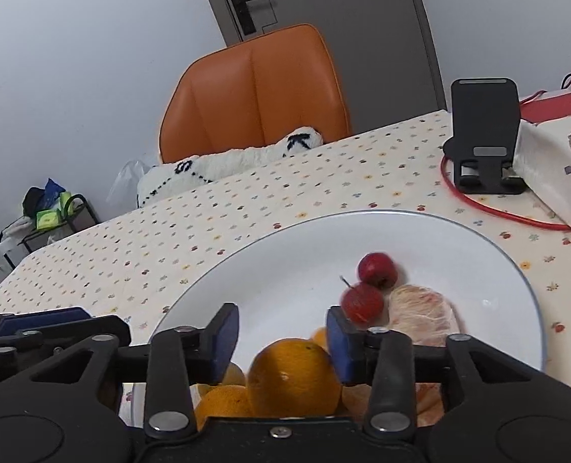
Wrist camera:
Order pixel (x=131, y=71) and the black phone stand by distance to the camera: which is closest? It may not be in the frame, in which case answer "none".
The black phone stand
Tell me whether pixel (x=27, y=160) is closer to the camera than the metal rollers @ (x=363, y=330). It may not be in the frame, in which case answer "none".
none
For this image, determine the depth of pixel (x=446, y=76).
About 4.8 feet
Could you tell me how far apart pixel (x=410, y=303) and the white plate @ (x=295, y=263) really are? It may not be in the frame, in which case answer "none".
About 0.3 feet
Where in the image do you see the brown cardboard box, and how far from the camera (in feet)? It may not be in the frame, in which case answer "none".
none
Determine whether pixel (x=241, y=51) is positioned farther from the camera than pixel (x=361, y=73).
Nope
